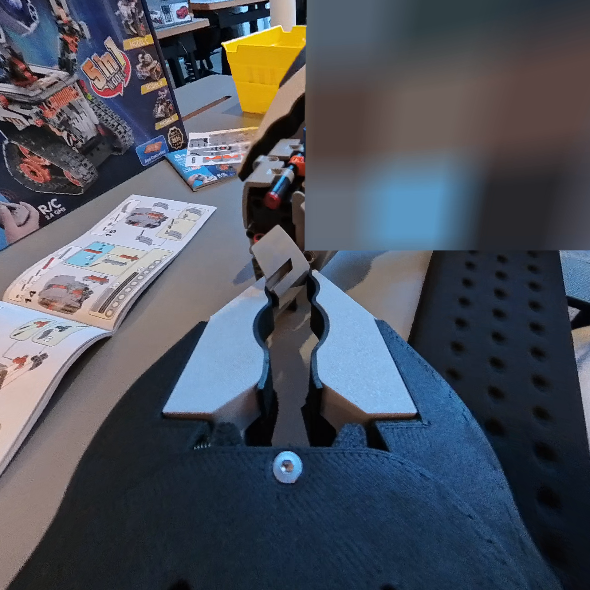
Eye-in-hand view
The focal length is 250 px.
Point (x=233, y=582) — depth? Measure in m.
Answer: 0.037 m
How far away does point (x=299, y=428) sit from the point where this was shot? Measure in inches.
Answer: 6.3 in
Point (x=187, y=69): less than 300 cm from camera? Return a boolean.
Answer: true
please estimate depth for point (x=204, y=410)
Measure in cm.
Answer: 6.5 cm
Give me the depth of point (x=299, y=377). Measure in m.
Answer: 0.181 m
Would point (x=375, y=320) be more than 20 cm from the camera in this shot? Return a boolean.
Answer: false
